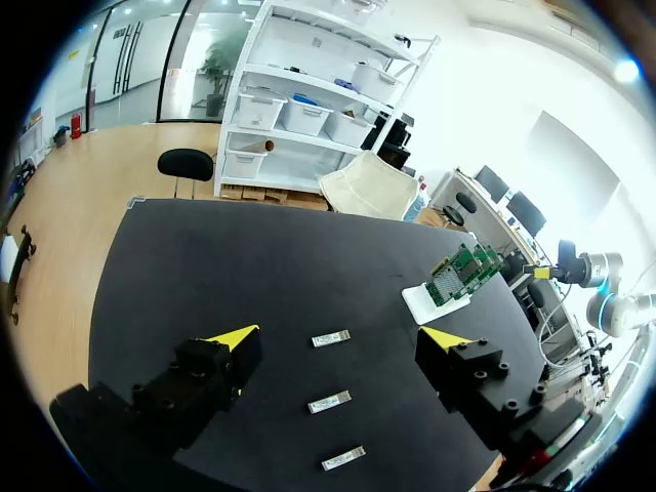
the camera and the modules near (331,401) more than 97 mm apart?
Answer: yes
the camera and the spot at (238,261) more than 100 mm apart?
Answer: yes
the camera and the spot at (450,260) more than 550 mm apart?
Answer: no
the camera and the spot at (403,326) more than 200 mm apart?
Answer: yes
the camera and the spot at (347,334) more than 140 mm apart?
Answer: yes
